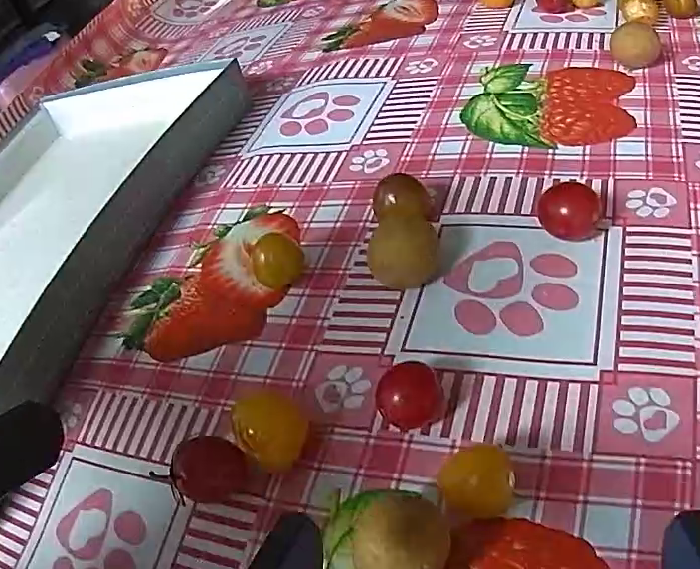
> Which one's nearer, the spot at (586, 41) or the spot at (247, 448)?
the spot at (247, 448)
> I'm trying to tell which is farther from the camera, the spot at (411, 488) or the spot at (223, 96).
the spot at (223, 96)
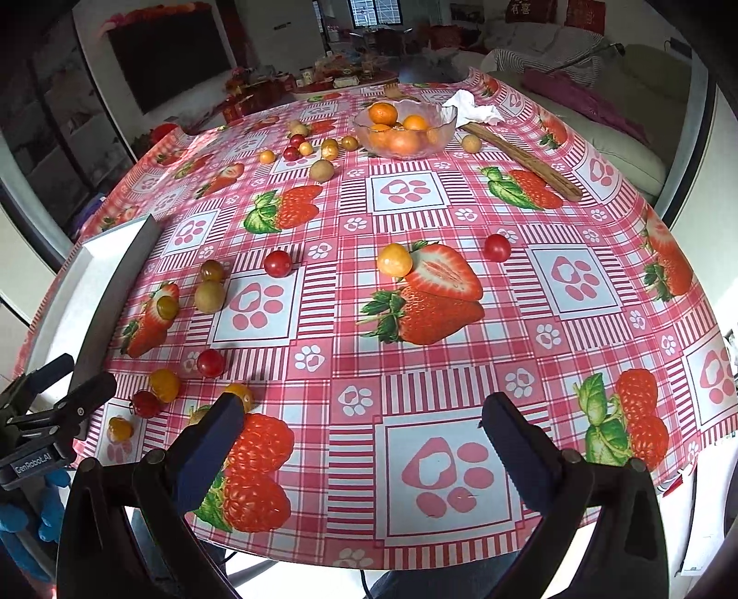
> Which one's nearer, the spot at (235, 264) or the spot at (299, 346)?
the spot at (299, 346)
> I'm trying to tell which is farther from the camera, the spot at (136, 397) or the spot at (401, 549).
the spot at (136, 397)
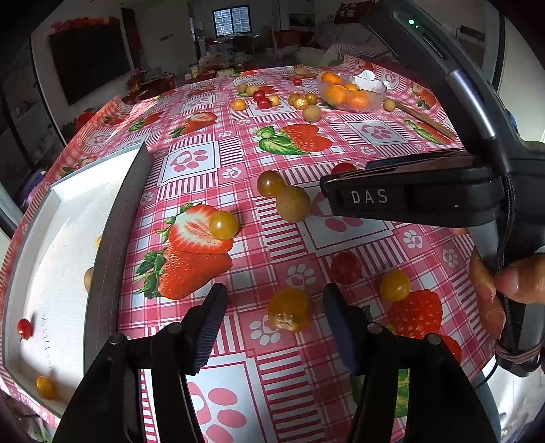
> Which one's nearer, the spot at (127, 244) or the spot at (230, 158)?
the spot at (127, 244)
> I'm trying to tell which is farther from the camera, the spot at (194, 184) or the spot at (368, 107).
the spot at (368, 107)
